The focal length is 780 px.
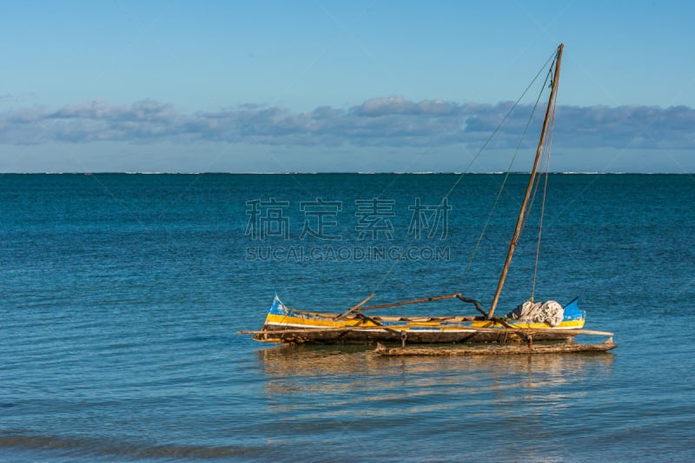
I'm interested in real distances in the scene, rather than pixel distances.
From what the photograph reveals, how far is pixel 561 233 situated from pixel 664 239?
799cm

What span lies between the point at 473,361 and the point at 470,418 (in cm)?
530

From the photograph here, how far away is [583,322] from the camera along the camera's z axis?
24766mm

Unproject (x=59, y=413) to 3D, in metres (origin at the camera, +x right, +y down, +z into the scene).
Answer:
(-6.43, 4.07, 17.42)

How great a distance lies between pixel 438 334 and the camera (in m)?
24.0

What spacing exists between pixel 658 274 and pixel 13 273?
31.4 metres

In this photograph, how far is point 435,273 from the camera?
129 feet

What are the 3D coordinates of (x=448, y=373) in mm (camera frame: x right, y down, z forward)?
(2699, 3799, 20812)

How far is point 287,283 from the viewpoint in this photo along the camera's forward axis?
3603cm

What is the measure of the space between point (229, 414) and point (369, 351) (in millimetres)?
7132

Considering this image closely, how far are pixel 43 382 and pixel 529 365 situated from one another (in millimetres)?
12996

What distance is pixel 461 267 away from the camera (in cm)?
4112

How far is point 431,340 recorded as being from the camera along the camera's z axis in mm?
24156

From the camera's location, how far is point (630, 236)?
56.4 m

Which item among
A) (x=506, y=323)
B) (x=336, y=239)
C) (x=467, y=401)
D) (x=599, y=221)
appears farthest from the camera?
(x=599, y=221)

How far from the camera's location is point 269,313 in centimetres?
2409

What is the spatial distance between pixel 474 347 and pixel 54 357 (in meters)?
12.4

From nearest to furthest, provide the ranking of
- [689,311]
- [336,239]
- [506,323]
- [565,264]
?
[506,323] < [689,311] < [565,264] < [336,239]

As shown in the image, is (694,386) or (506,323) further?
(506,323)

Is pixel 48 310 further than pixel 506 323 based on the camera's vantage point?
Yes

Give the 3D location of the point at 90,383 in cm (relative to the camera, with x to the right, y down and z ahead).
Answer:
(-651, 385, 1978)

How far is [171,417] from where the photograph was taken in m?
17.1

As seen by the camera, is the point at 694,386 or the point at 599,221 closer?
the point at 694,386
